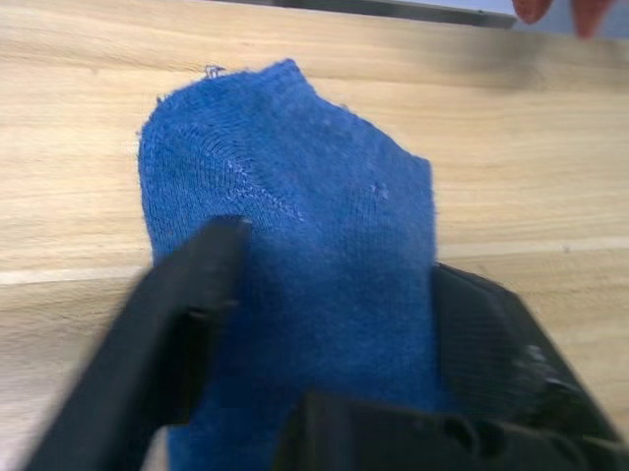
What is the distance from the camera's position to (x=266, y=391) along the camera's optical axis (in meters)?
0.089

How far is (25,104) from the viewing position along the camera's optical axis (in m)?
0.123

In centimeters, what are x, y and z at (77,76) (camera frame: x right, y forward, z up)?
(-7.8, 12.5, 5.3)

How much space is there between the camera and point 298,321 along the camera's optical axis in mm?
95

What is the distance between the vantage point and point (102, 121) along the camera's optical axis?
0.123 metres

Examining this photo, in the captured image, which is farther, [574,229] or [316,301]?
[574,229]

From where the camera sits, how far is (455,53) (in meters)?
0.153

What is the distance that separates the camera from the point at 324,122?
4.54 inches

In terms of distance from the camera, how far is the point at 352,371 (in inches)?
3.68

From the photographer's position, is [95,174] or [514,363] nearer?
[514,363]

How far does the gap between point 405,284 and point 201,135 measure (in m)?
0.068

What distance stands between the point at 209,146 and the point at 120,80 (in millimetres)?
49

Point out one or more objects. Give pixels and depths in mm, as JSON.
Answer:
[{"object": "blue sock", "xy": [295, 255], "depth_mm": 99}]

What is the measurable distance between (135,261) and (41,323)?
0.029m

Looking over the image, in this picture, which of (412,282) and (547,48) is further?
(547,48)

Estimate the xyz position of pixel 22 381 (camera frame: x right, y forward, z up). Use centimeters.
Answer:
(-7.5, 9.8, -3.8)

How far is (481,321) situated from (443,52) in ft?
0.387

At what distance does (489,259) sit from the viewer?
0.413ft
